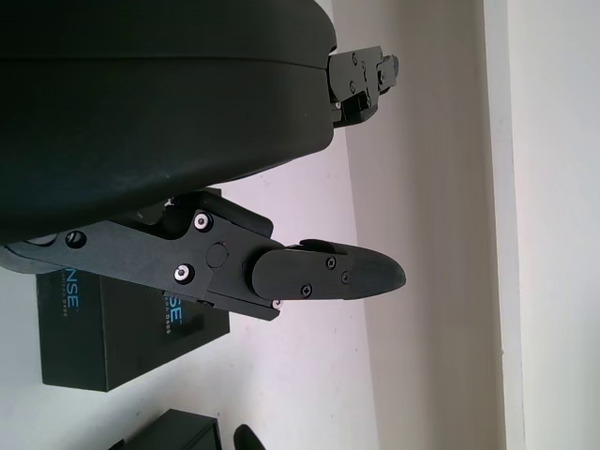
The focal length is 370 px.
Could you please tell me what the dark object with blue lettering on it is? It is a black box with blue lettering.
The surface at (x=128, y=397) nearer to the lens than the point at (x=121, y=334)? No.
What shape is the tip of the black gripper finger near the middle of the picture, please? The tip is rounded and tapered.
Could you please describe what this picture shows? A black robotic gripper with jointed fingers is seen close up over a pale surface, with dark boxes below it and a plain light wall to the right.
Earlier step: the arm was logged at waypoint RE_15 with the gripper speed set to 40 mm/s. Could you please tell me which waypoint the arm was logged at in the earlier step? Waypoint RE_15.
